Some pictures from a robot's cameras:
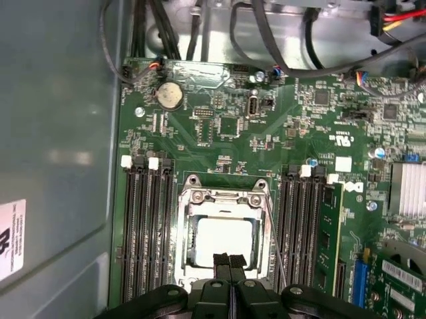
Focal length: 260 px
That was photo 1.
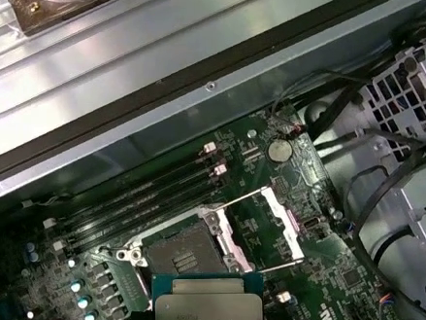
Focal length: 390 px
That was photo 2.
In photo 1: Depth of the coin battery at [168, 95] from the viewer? 0.206 metres
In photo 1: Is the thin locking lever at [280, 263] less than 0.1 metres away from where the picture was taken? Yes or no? no
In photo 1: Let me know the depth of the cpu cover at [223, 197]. 0.209 metres
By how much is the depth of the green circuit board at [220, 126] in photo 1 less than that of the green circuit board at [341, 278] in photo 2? 0.115 metres
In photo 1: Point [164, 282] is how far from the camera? 0.213 metres
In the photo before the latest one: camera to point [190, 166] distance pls 0.213 metres
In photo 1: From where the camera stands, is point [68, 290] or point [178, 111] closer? point [68, 290]
